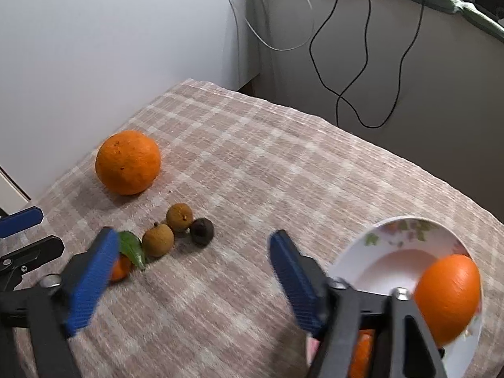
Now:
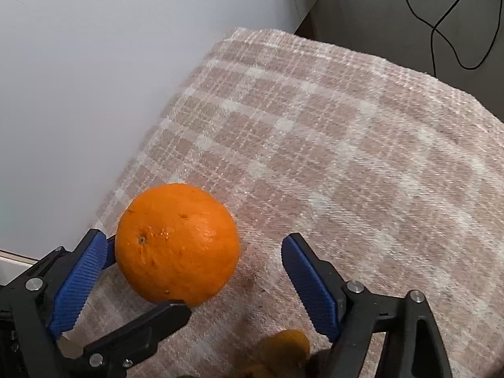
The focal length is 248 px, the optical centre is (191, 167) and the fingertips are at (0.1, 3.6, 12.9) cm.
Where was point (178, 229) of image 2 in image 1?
[134, 140]
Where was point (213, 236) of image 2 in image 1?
[149, 147]
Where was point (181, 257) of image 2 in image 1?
[133, 150]
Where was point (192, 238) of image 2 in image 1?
[140, 144]
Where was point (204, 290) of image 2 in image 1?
[140, 173]
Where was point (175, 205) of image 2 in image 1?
[135, 134]
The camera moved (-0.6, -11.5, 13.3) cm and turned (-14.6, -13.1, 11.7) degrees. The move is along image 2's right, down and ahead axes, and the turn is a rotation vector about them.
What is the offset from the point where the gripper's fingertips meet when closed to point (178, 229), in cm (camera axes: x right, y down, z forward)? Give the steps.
In image 1: (134, 140)
Lens distortion: small
Corrected for the turn = (134, 140) rotated by (14.6, 13.1, -11.7) degrees = (179, 82)
Shift in y = 82 − 229 = -147 px
Pixels from centre = 82 − 167 = -85 px
Depth = (focal length × move down − pixels from centre × move ahead) / shift = (248 × (-11.5) − (-85) × 13.3) / (-147) = (-2852 − (-1130.5)) / (-147) = -1721.5 / (-147) = 11.7 cm
Right of the camera = (x − centre x) × depth / focal length = (178 − 191) × 11.7 / 248 = -0.6 cm
Down from the camera = (y − centre y) × depth / focal length = (229 − 167) × 11.7 / 248 = 2.9 cm
From the fingertips = (right, down, depth) − fingertips = (-0.6, 2.9, 11.7) − (0.1, 3.6, 12.9) = (-0.7, -0.7, -1.2) cm
Between the fingers? yes
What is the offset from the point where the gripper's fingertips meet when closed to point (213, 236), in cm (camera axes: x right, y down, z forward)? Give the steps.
In image 1: (149, 147)
Lens distortion: small
Corrected for the turn = (149, 147) rotated by (14.6, 13.1, -11.7) degrees = (195, 85)
Shift in y = 85 − 236 = -151 px
Pixels from centre = 85 − 167 = -82 px
Depth = (focal length × move down − pixels from centre × move ahead) / shift = (248 × (-11.5) − (-82) × 13.3) / (-151) = (-2852 − (-1090.6)) / (-151) = -1761.4 / (-151) = 11.7 cm
Right of the camera = (x − centre x) × depth / focal length = (213 − 191) × 11.7 / 248 = 1.0 cm
Down from the camera = (y − centre y) × depth / focal length = (236 − 167) × 11.7 / 248 = 3.3 cm
From the fingertips = (right, down, depth) − fingertips = (1.0, 3.3, 11.7) − (0.1, 3.6, 12.9) = (0.9, -0.3, -1.2) cm
Between the fingers? yes
